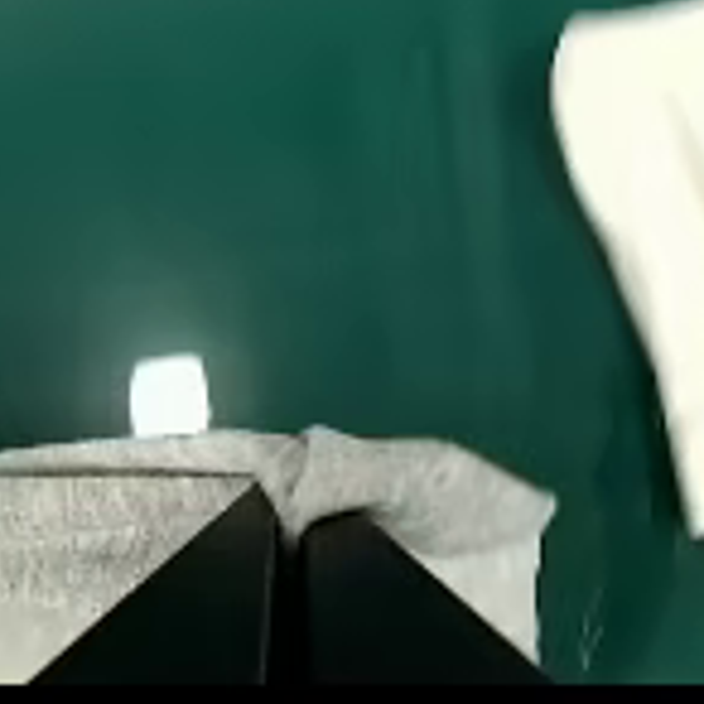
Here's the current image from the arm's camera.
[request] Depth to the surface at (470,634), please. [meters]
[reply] Somewhere near 0.114 m.
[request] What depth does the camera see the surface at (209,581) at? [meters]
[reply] Somewhere near 0.126 m.
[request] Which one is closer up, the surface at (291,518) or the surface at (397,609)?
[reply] The surface at (397,609), I think.
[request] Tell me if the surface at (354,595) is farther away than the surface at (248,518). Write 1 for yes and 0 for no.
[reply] 0
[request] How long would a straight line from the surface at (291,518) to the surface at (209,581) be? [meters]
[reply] Around 0.026 m, point to point.
